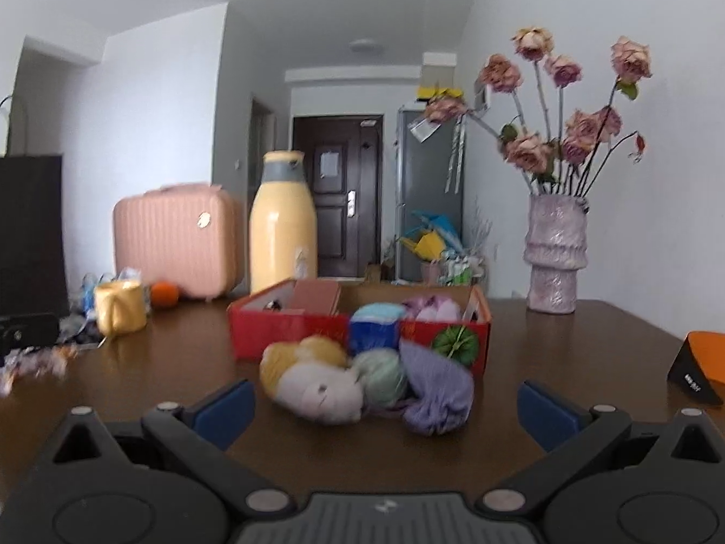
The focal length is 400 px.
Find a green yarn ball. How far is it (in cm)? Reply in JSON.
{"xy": [384, 373], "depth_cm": 38.3}
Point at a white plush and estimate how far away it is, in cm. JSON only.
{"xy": [322, 395], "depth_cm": 33.1}
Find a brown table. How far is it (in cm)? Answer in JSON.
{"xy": [577, 330], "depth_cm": 65.4}
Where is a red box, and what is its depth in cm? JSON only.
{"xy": [290, 327], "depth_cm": 47.6}
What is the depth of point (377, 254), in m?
5.00
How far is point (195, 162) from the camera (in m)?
2.74
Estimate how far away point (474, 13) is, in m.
2.39
